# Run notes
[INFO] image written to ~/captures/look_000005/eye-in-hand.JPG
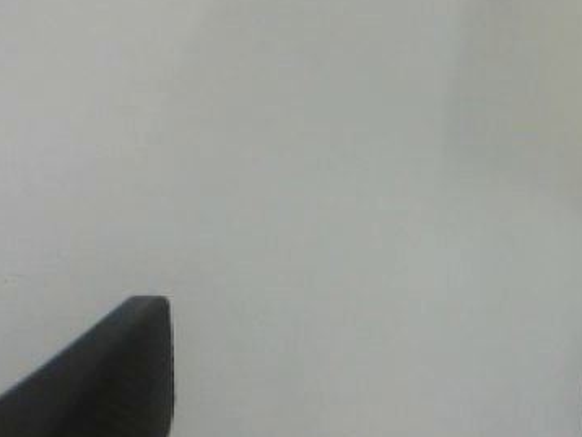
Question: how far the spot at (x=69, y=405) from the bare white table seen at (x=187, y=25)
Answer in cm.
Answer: 43.9

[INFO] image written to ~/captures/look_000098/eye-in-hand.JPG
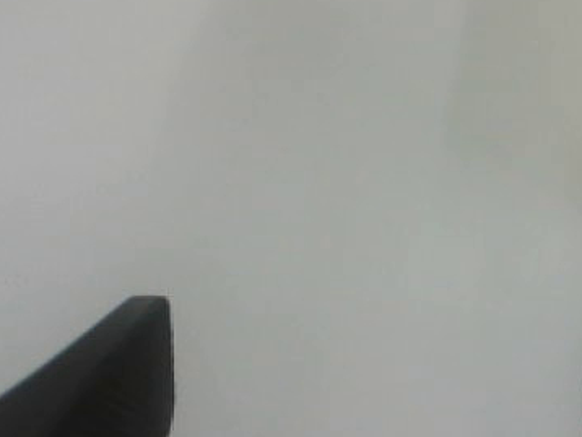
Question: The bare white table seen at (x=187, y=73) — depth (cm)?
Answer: 48.1

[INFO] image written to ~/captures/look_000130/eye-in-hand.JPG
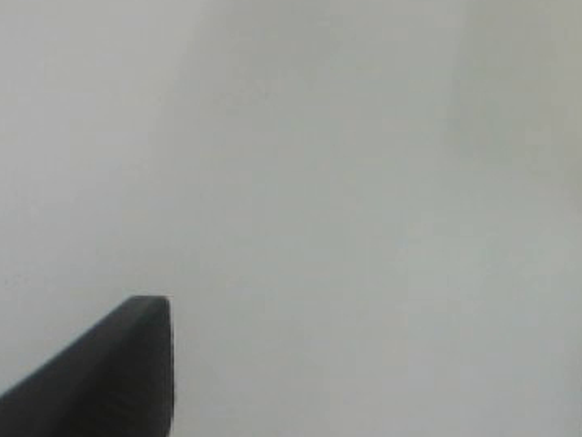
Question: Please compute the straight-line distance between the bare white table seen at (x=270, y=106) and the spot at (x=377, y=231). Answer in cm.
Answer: 10.3

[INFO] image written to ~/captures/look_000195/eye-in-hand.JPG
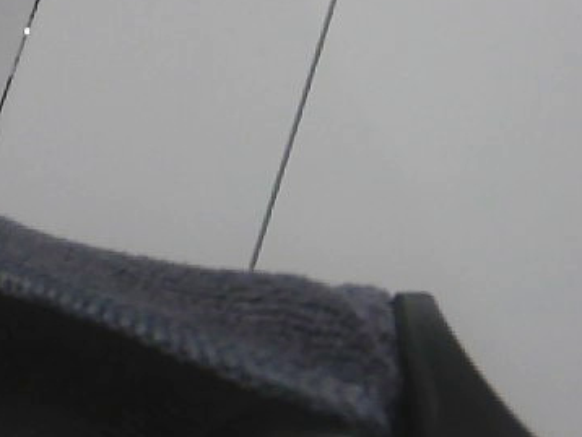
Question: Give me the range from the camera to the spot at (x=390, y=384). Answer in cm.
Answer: 9.9

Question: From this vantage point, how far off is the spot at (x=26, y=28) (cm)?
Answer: 72.3

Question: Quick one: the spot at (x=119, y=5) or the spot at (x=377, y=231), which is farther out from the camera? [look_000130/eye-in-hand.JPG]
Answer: spot at (x=119, y=5)

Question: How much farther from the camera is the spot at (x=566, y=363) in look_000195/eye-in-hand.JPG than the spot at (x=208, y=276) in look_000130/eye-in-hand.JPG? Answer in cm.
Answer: 19.2

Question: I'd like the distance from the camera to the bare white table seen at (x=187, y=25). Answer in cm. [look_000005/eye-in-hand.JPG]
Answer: 50.5

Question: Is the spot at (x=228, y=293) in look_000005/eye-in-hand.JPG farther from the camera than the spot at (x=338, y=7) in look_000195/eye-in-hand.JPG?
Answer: No.

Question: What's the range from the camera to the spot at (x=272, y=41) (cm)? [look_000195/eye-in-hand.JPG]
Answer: 66.9

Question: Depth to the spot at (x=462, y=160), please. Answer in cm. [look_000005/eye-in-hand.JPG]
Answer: 43.1

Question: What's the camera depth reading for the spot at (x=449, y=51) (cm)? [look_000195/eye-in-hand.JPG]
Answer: 62.8

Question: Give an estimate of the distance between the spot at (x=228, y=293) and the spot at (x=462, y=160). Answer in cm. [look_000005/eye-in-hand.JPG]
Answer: 14.2

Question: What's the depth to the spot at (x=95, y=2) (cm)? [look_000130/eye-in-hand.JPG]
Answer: 52.1

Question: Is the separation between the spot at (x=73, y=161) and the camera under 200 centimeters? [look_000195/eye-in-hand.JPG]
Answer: Yes.

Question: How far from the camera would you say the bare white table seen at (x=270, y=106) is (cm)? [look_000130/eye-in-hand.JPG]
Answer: 46.2

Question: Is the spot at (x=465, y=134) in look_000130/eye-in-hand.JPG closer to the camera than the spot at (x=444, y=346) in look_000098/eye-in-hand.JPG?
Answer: No.

